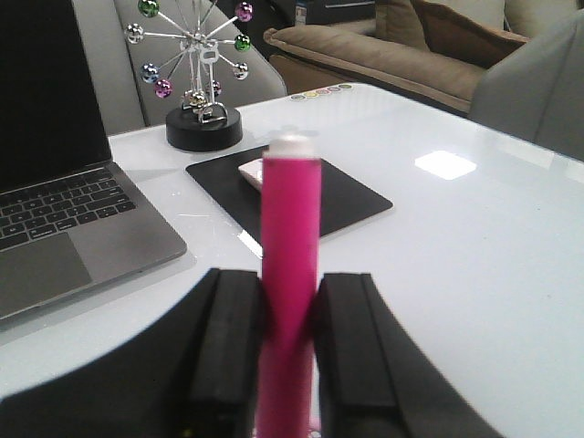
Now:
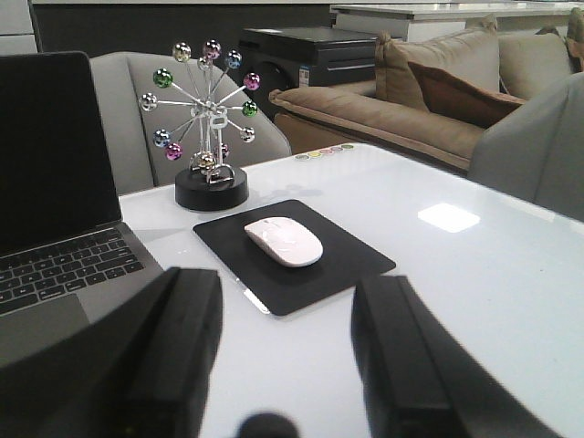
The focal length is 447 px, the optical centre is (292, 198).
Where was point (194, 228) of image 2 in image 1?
[187, 169]
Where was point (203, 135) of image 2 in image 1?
[194, 71]
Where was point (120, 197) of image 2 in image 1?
[110, 137]
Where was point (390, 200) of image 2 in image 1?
[388, 141]
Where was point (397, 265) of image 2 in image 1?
[394, 205]
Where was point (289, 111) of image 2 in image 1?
[285, 52]
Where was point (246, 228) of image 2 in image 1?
[240, 168]
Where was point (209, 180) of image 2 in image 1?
[201, 119]
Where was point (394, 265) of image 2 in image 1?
[391, 205]
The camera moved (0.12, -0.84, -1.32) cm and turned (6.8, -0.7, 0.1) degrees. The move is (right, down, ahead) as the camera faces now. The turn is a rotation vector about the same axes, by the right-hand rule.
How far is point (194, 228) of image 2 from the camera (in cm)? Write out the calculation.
Same point in image 1: (187, 169)
Lens distortion: small
Without the rotation = (187, 169) rotated by (-6.8, 0.7, -0.1) degrees = (193, 222)
Shift in y = 222 - 228 = -6 px, too small to triangulate
Estimated depth ~ 56.6 cm
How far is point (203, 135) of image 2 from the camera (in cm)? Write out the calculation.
Same point in image 1: (194, 71)
Lens distortion: small
Without the rotation = (194, 71) rotated by (-6.8, 0.7, -0.1) degrees = (202, 127)
Shift in y = 127 - 135 = -8 px, too small to triangulate
Estimated depth ~ 65.0 cm
